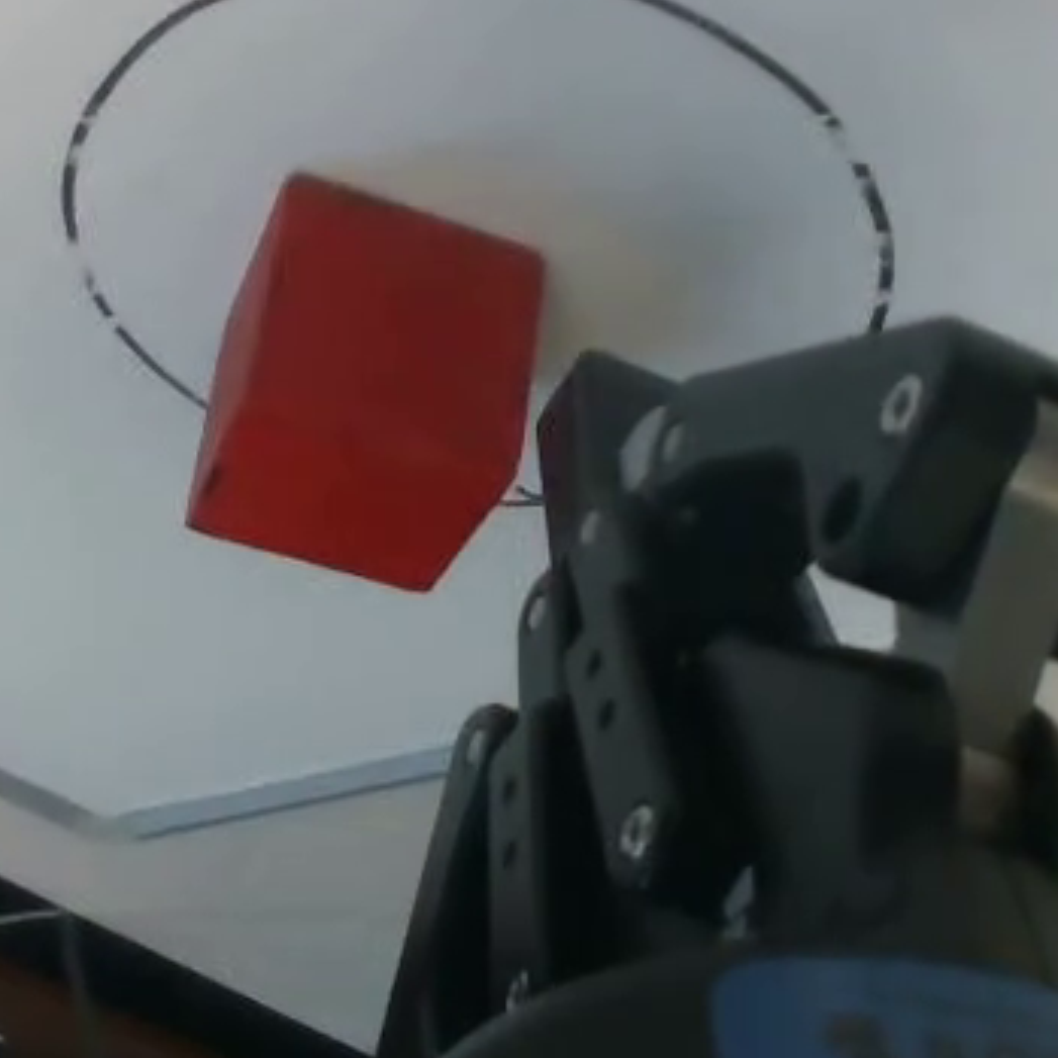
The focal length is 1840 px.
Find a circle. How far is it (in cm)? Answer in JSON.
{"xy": [622, 286], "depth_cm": 34.7}
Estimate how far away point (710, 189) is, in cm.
32.1
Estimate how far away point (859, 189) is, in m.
0.317
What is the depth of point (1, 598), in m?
0.498
